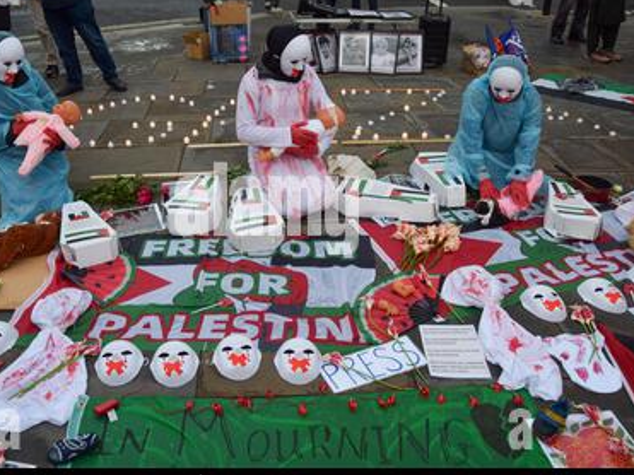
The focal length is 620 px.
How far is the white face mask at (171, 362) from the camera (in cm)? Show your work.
Edge pixels: (149, 364), (199, 364)
True span ≈ 23.6 cm
Span in the image = 199 - 149 = 50 px
Depth = focal length × true span / span in the image = 620 × 23.6 / 50 = 292.6 cm
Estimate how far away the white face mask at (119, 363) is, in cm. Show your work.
Edge pixels: (94, 364), (143, 364)
True span ≈ 23.4 cm
Span in the image = 143 - 94 = 49 px
Depth = focal length × true span / span in the image = 620 × 23.4 / 49 = 296.1 cm
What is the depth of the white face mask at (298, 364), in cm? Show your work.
Edge pixels: (273, 362), (322, 362)
True span ≈ 22.9 cm
Span in the image = 322 - 273 = 49 px
Depth = focal length × true span / span in the image = 620 × 22.9 / 49 = 289.8 cm
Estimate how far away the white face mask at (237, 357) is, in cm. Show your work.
Edge pixels: (212, 357), (261, 357)
True span ≈ 23.5 cm
Span in the image = 261 - 212 = 49 px
Depth = focal length × true span / span in the image = 620 × 23.5 / 49 = 297.3 cm
